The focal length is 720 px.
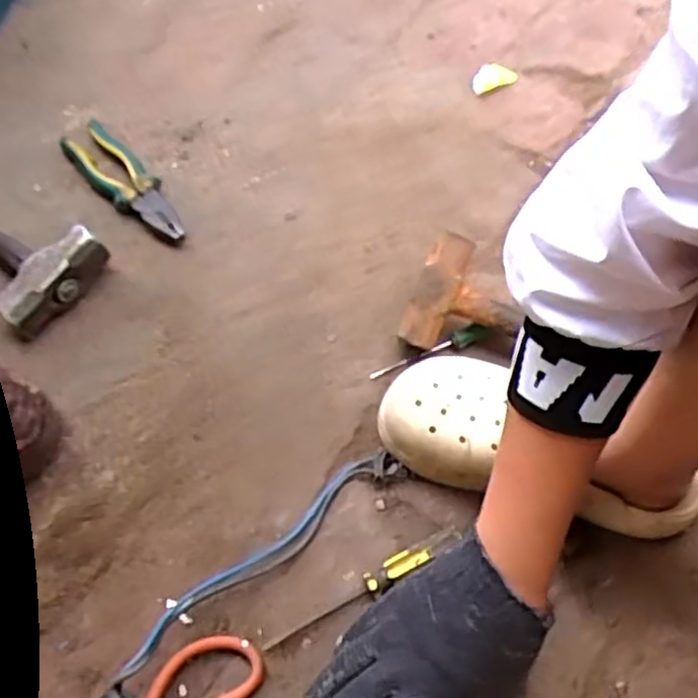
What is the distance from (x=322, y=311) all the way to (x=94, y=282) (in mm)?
223

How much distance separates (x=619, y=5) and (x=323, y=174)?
1.450ft

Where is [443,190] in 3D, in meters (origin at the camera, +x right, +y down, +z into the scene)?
(0.097, -0.162, 0.735)

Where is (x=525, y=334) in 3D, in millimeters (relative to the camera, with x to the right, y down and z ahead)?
(96, -8, 389)

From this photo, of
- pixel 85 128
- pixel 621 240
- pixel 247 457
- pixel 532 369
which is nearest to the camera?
pixel 621 240

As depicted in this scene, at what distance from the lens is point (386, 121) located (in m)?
0.796

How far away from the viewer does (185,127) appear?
0.786 meters

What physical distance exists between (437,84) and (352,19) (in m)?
0.144

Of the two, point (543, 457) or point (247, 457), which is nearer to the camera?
point (543, 457)

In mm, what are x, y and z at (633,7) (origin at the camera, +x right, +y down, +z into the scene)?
(346, -414, 870)

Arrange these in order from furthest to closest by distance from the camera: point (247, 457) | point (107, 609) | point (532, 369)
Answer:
point (247, 457), point (107, 609), point (532, 369)

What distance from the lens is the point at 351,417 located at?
24.48 inches

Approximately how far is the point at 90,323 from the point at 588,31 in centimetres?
65.6

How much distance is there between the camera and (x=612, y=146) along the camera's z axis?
318mm

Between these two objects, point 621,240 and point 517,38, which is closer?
point 621,240

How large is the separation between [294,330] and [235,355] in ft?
0.195

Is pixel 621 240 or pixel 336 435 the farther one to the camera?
pixel 336 435

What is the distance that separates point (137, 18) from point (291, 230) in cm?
38.8

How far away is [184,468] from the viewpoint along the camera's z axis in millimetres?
604

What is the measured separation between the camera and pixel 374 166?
2.469 ft

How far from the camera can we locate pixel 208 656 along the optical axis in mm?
531

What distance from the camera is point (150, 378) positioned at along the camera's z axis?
645mm

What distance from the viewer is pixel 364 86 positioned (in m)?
0.820
